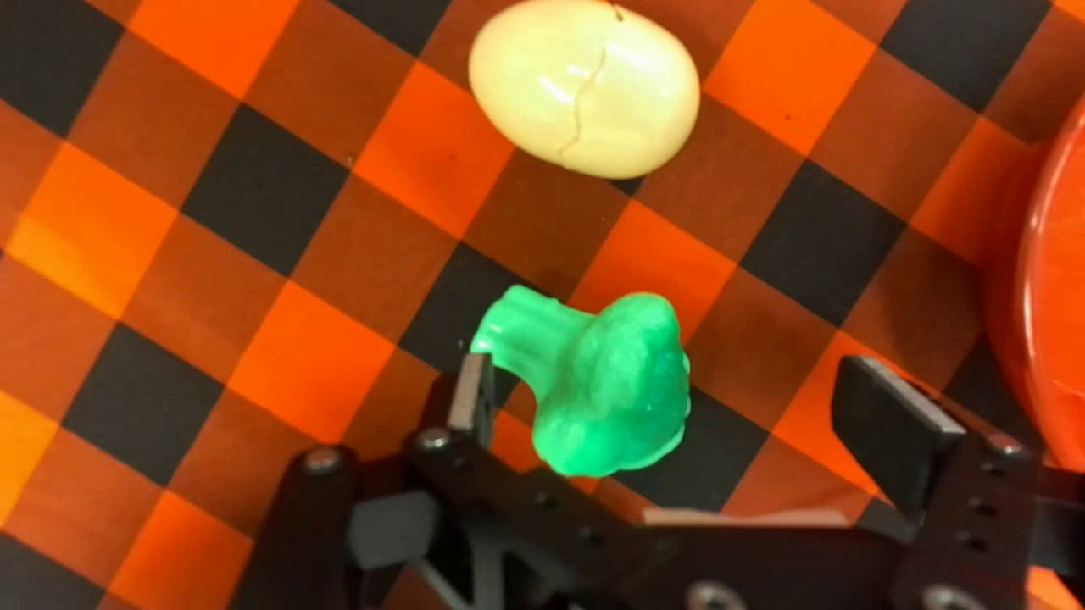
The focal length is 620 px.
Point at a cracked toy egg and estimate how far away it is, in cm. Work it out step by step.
Pixel: (586, 83)
Edges: (473, 41), (692, 124)
Apparent size = √((692 − 473)² + (124 − 41)²) = 234 px
Actual size ≈ 6.3 cm
Distance = focal length × actual size / apparent size = 620 × 6.3 / 234 = 16.7 cm
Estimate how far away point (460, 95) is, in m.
0.198
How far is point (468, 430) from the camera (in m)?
0.121
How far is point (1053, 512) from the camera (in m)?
0.112
